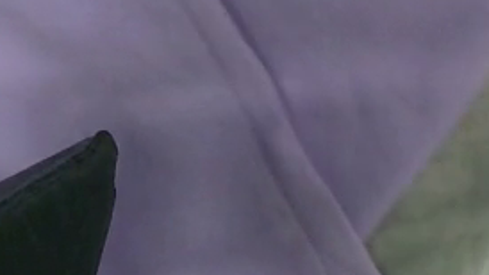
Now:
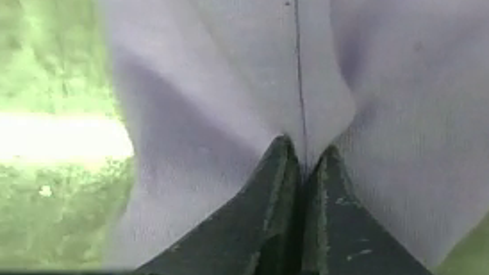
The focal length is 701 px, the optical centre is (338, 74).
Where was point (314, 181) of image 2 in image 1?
on the gripper
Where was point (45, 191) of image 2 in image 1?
out of view
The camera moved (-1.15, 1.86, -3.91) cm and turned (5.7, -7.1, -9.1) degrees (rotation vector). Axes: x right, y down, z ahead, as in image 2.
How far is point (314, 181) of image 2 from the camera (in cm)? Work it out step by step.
Match in image 1: it moves with the camera, so can't triangulate
Estimated depth ≈ 11.9 cm
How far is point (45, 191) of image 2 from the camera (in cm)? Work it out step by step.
Match in image 1: out of view, so can't triangulate
Estimated depth ≈ 20.2 cm
